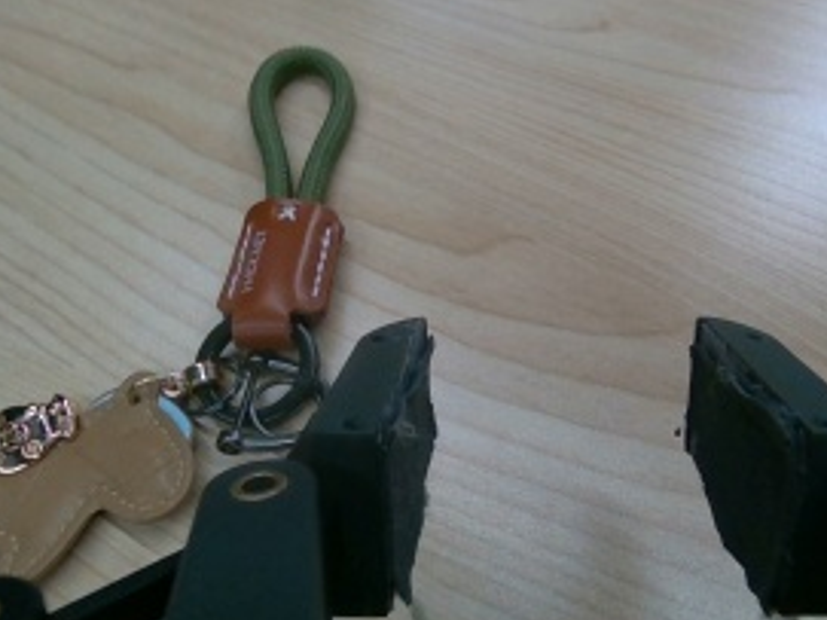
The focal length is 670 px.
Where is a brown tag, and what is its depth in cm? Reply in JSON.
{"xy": [279, 282], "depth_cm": 15.2}
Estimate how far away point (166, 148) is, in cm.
18.8
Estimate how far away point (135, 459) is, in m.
0.137
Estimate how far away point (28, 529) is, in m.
0.130
